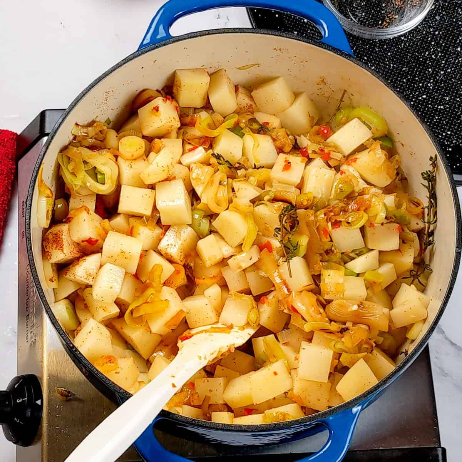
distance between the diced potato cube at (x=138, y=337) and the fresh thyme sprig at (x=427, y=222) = 7.8 inches
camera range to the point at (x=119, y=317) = 21.7 inches
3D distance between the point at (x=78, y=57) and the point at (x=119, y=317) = 9.8 inches
